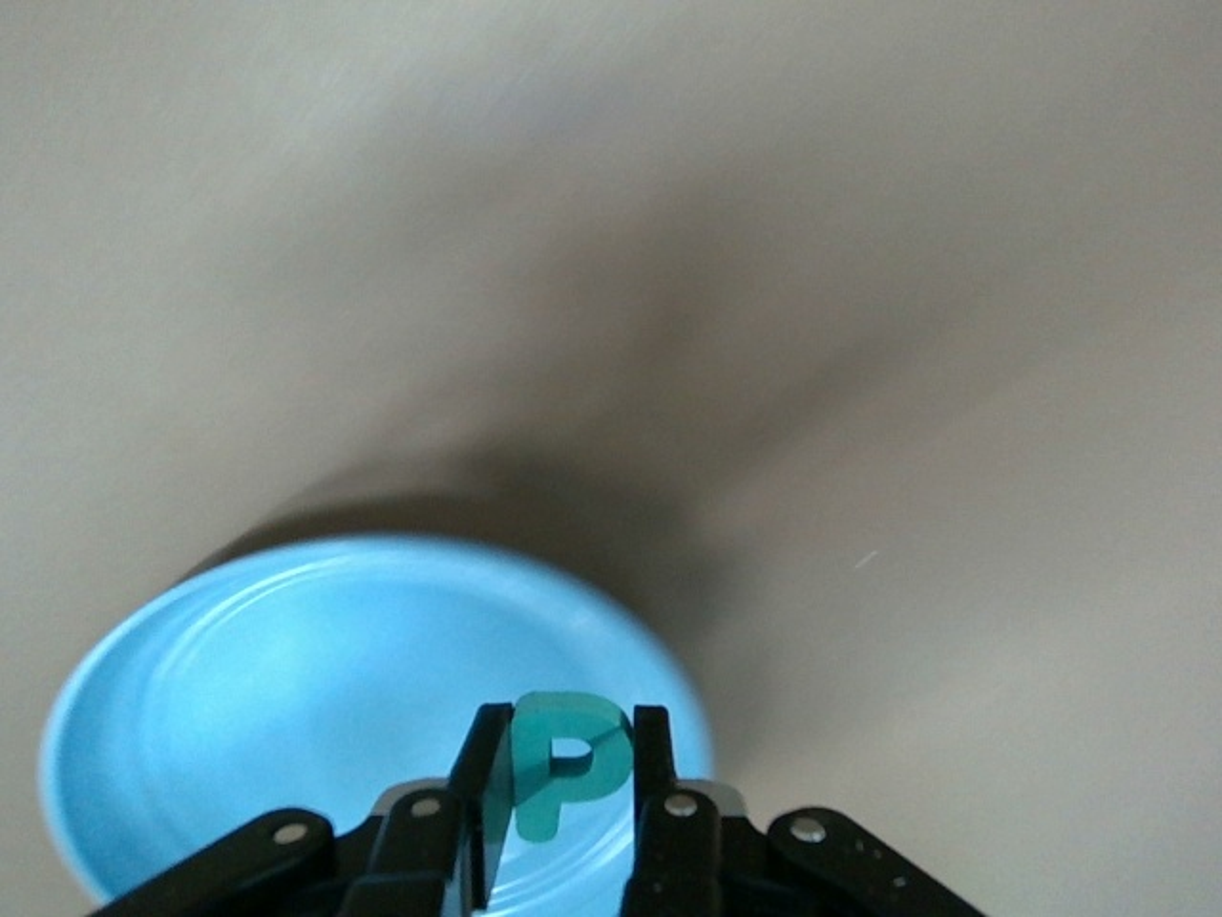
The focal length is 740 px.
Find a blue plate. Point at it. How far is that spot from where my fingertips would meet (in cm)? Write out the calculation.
Where the fingertips would meet: pixel (570, 747), depth ≈ 16.4 cm
Blue plate: pixel (316, 677), depth ≈ 22.9 cm
Ahead = object depth − fingertip depth = 22.9 − 16.4 = 6.5 cm
Right of the fingertips ≈ -8.3 cm
Down from the fingertips ≈ 0.3 cm
Straight-line distance = √(ahead² + right² + down²) = √(6.5² + (-8.3)² + 0.3²) = 10.5 cm
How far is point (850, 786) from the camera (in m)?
0.29
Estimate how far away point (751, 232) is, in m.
0.19
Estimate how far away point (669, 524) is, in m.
0.23
